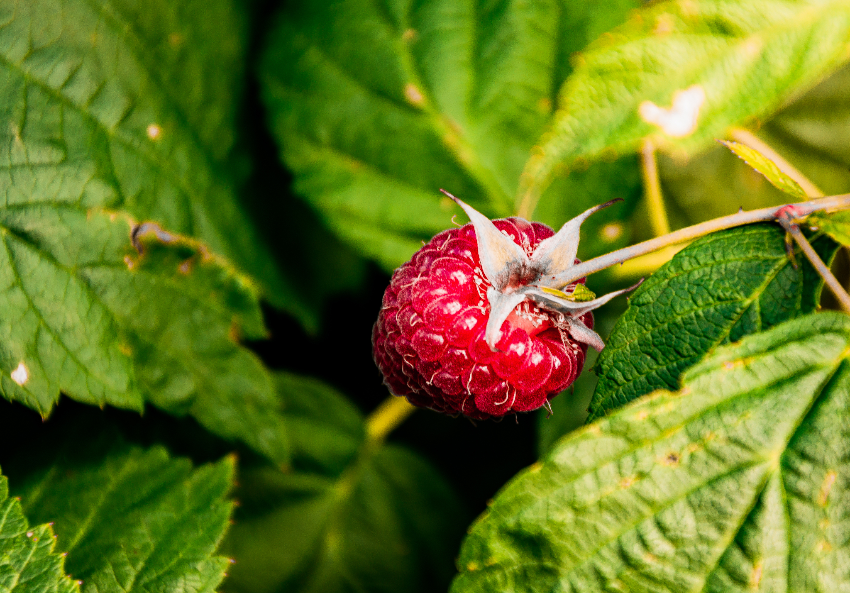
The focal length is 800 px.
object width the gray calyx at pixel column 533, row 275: 2 cm
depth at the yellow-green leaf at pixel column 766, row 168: 7 cm
